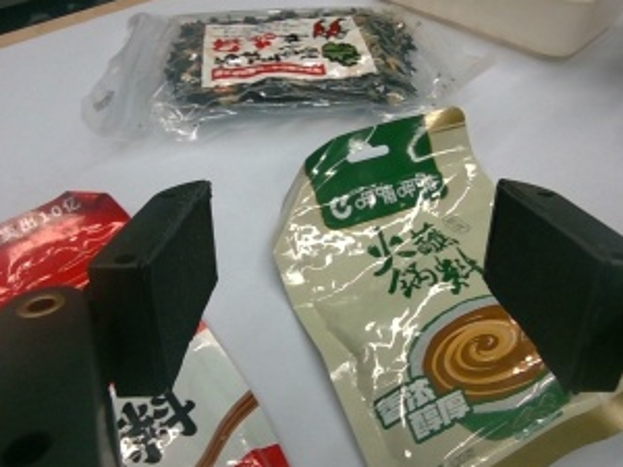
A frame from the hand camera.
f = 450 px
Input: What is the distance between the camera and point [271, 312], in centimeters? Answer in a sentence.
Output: Point [271, 312] sits 20.7 cm from the camera.
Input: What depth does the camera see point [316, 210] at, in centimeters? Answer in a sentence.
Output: Looking through the camera, point [316, 210] is about 22.6 cm away.
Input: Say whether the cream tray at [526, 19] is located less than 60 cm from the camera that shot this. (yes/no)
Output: Yes
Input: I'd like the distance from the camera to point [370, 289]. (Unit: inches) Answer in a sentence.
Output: The distance between the lens and point [370, 289] is 8.3 in.
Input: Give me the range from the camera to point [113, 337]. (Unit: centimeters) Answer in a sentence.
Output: Along the camera's viewing axis, point [113, 337] is 7.8 cm out.
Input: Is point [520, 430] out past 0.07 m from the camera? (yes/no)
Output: Yes
